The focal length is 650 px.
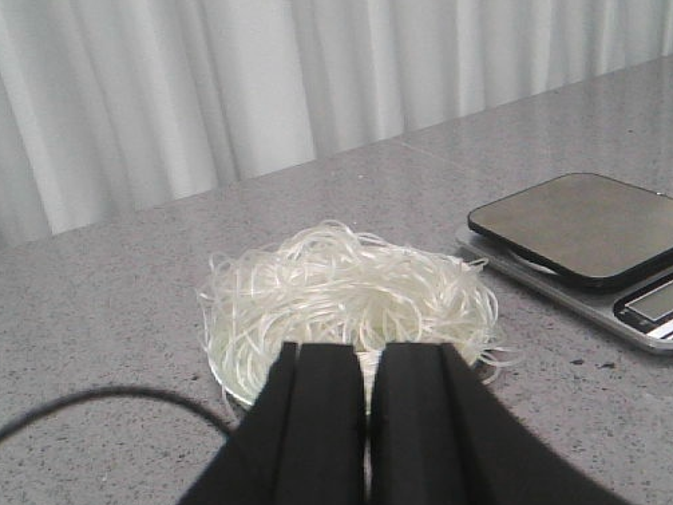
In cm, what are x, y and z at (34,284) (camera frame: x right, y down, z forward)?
(-27.3, 2.9, 61.4)

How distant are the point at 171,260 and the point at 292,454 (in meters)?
0.550

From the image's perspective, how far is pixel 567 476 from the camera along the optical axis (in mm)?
74

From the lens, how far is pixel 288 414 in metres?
0.093

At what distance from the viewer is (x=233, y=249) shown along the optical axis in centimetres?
61.6

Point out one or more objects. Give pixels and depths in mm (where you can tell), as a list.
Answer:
- dark cable (72, 399)
- vermicelli (343, 299): 370 mm

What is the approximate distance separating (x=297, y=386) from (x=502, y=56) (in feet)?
2.959

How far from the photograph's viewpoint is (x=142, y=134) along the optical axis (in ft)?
2.430

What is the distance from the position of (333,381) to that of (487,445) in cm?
2.9

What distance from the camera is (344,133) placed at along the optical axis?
85.7 centimetres

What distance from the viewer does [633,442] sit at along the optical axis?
1.085 ft

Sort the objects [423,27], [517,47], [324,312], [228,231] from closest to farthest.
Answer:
[324,312]
[228,231]
[423,27]
[517,47]

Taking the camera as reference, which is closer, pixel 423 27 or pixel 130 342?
pixel 130 342

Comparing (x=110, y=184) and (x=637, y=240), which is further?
(x=110, y=184)

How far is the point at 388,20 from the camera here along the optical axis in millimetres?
799

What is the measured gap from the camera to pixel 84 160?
28.45 inches

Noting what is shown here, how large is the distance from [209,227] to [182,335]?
201mm

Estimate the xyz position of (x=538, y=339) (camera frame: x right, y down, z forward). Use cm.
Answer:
(12.9, 5.6, 41.7)
